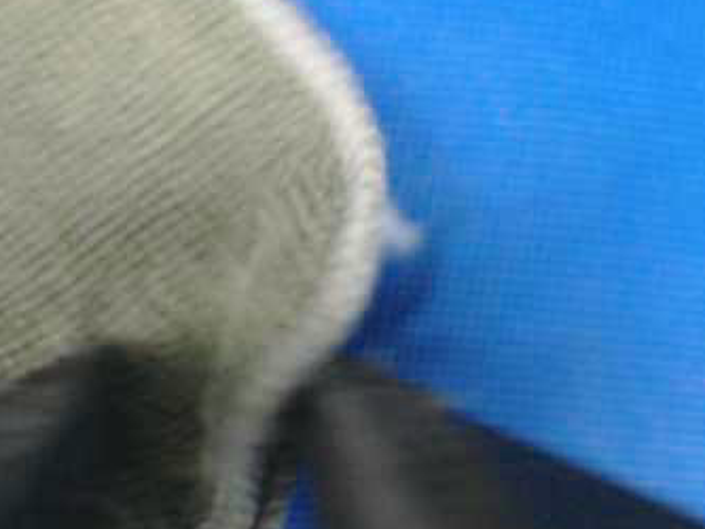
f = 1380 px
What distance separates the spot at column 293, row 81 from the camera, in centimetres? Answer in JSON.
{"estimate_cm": 18.0}
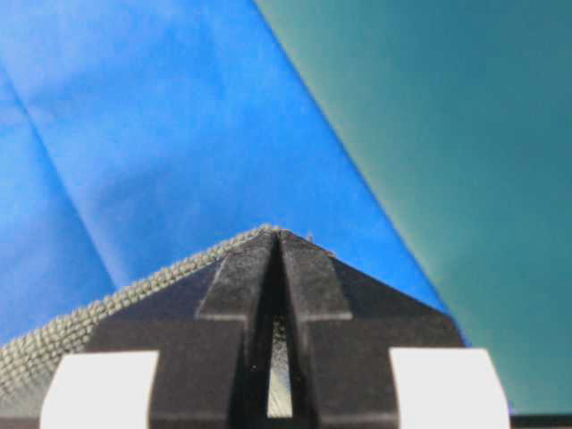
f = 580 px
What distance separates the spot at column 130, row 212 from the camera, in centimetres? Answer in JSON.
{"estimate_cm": 31.6}
